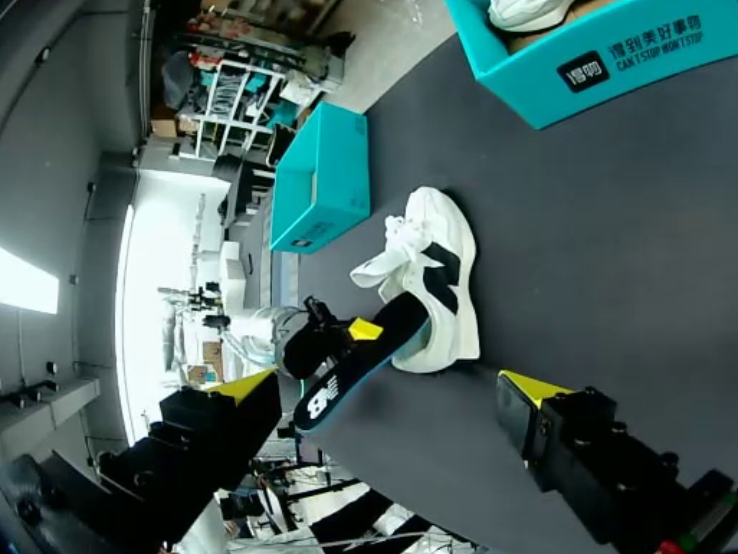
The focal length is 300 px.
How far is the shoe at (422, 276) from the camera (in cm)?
44.7
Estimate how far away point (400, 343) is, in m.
0.361
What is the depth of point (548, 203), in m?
0.346
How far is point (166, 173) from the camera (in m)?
3.706
